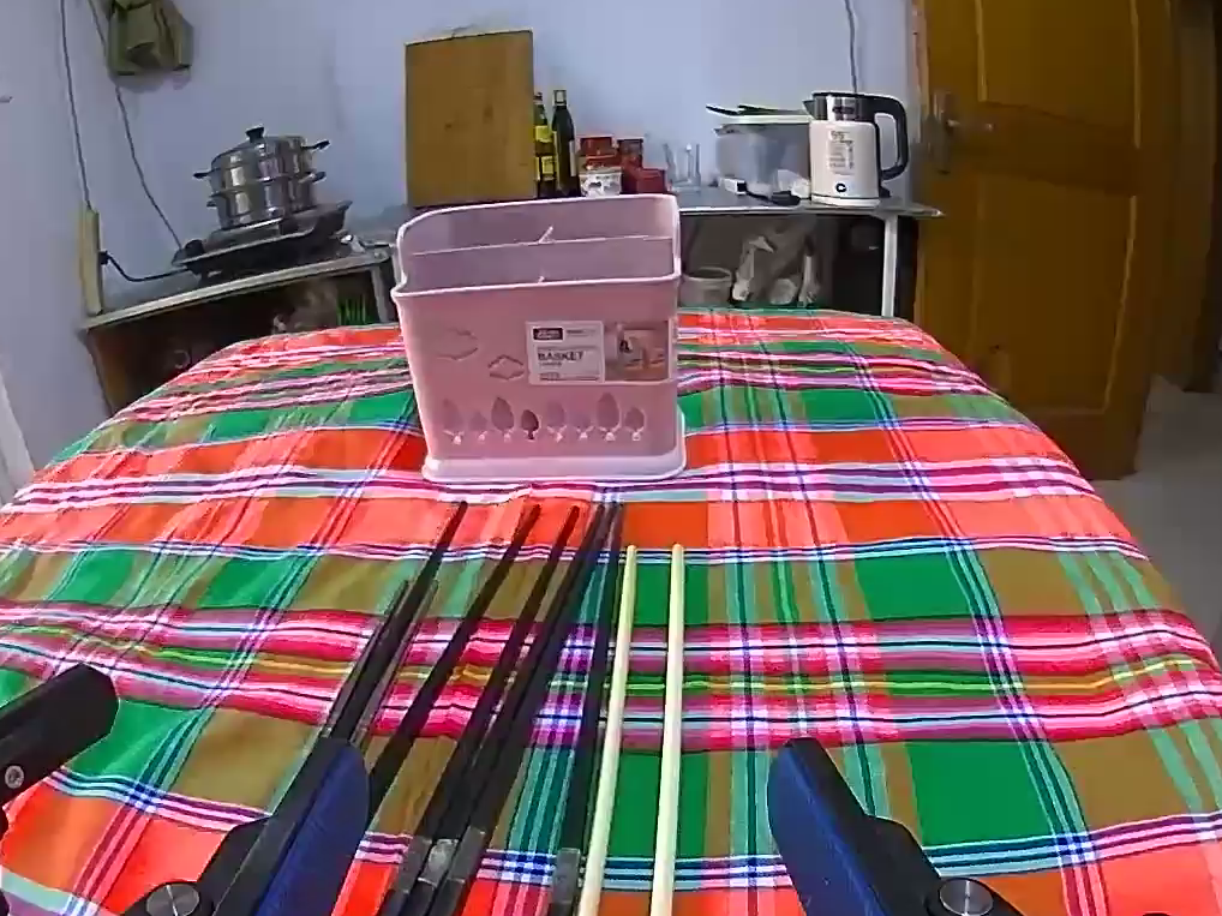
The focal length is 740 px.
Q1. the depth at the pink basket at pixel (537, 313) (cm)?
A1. 35.1 cm

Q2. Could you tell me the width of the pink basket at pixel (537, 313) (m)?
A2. 0.140 m

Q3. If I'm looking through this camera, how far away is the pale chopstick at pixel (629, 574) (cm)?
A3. 31.3 cm

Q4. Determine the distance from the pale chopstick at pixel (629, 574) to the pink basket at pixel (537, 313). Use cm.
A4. 13.9 cm

